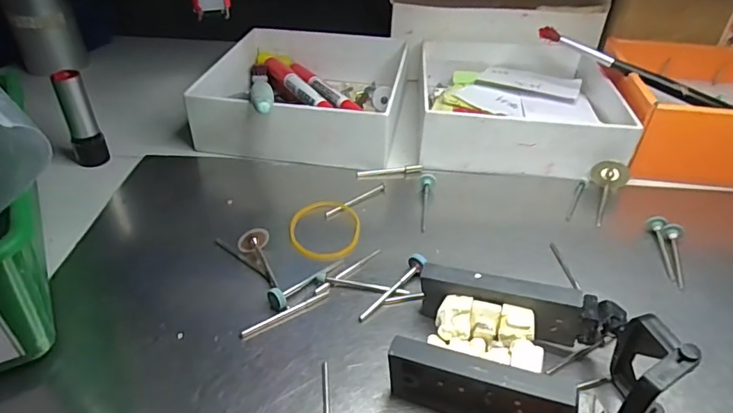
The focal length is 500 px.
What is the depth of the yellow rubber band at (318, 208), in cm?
27.2
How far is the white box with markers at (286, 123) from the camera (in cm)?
36.7
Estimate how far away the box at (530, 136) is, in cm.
36.3
